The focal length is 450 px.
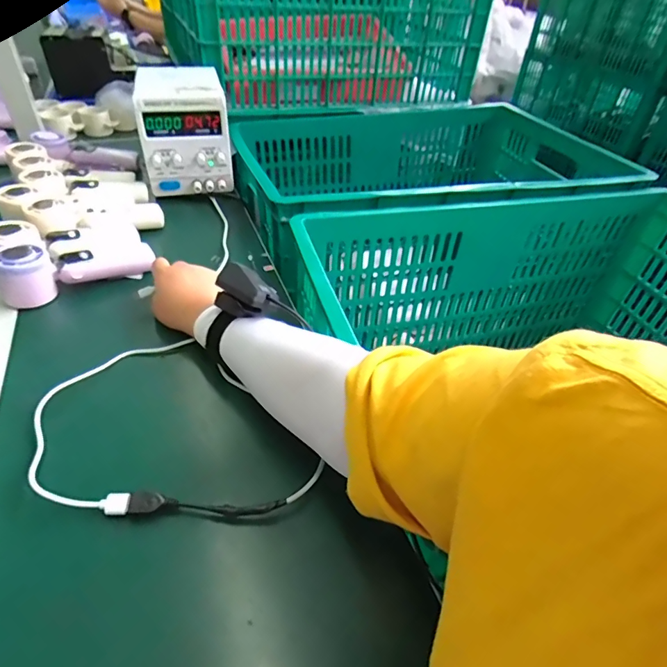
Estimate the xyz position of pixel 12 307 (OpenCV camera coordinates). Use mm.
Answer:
(-360, -29, 500)

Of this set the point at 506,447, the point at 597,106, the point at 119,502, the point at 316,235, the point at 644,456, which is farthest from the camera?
the point at 597,106

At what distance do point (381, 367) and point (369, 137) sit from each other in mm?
885

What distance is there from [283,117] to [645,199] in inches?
28.33

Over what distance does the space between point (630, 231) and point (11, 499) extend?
923 millimetres

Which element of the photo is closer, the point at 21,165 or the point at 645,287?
the point at 21,165

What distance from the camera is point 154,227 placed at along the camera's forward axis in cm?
63.2

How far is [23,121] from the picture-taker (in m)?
0.779

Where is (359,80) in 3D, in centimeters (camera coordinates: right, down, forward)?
(5.9, -57.0, 100.8)

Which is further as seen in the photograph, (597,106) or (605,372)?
(597,106)

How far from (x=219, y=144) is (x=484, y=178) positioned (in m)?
0.755

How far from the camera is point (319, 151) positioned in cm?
102.3

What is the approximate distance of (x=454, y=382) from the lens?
227mm

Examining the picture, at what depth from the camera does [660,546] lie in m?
0.142

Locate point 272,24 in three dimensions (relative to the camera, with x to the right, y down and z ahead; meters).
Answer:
(-0.120, -0.605, 0.875)

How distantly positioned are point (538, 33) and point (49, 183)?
230.6cm

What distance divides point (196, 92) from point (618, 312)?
2.737ft

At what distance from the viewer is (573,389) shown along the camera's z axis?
0.563ft

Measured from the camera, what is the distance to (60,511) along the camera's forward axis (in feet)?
1.064

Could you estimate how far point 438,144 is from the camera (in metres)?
1.117

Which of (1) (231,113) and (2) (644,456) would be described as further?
(1) (231,113)

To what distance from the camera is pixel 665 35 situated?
165.9cm

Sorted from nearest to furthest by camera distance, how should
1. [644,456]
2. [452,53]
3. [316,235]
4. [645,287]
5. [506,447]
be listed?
[644,456]
[506,447]
[316,235]
[645,287]
[452,53]
